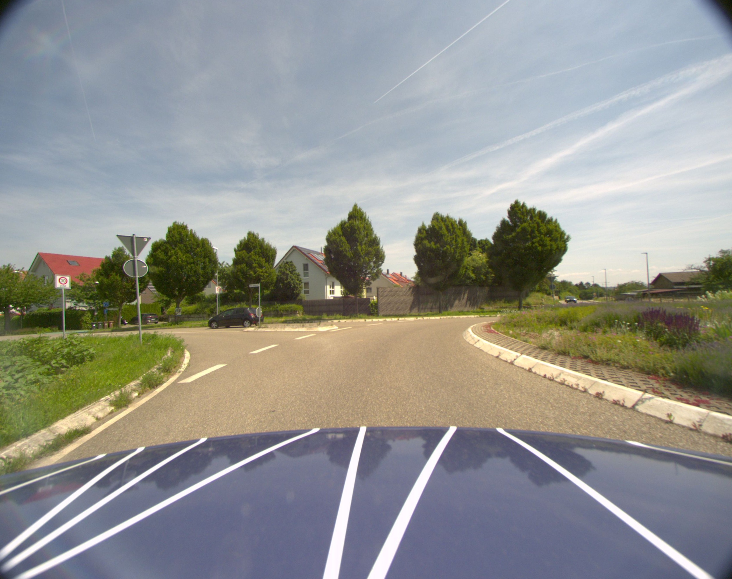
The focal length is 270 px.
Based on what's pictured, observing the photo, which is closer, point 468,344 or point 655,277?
point 468,344

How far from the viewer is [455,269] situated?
2288cm

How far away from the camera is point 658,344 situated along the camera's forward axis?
5.03m

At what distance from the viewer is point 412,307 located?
28214 millimetres

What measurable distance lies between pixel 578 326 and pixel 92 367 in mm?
14472

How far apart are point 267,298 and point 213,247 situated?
789cm

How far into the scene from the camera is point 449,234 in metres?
22.7

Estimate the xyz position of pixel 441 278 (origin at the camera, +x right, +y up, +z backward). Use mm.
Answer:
(6530, 929, -23260)

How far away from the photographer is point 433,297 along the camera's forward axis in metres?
29.5

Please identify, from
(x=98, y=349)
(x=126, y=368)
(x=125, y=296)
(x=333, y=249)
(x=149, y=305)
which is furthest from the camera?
(x=149, y=305)

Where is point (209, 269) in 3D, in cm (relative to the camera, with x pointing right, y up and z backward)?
(-1510, 190, -2551)

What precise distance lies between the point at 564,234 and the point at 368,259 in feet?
61.6

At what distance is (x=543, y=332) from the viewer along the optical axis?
27.9ft

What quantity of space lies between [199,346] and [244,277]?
46.2ft

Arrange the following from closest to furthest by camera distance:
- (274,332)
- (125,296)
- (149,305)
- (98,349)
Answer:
(98,349)
(274,332)
(125,296)
(149,305)

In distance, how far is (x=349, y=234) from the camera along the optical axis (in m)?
21.1

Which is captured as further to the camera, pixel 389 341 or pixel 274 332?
pixel 274 332

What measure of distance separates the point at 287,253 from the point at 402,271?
3341 centimetres

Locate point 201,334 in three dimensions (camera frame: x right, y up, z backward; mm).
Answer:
(-10037, -2762, -16084)

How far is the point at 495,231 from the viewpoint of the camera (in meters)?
28.6

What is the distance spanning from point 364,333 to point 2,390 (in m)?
9.92

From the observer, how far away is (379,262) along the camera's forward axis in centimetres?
2248

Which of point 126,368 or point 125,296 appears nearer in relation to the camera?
point 126,368
